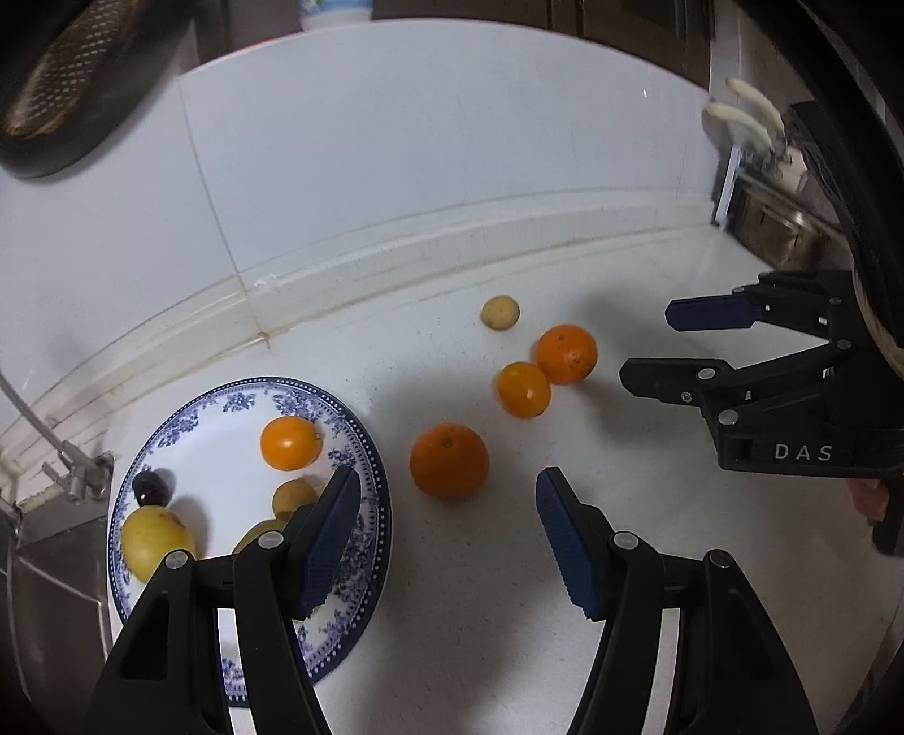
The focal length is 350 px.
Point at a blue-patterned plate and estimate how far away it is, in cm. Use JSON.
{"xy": [205, 450], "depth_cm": 19.6}
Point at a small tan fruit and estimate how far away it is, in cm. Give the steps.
Pixel: (500, 312)
Edges: (487, 325), (513, 299)
Size in the image = √((513 - 487)² + (325 - 299)²) = 37 px
Actual size ≈ 2.8 cm
Distance = focal length × actual size / size in the image = 350 × 2.8 / 37 = 26.5 cm
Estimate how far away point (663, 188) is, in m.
0.371
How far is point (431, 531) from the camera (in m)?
0.164
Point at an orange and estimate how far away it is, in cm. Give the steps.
Pixel: (450, 460)
Edges: (409, 461), (489, 461)
Size in the image = 489 - 409 = 80 px
Actual size ≈ 3.8 cm
Distance = focal length × actual size / size in the image = 350 × 3.8 / 80 = 16.6 cm
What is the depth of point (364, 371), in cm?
24.3
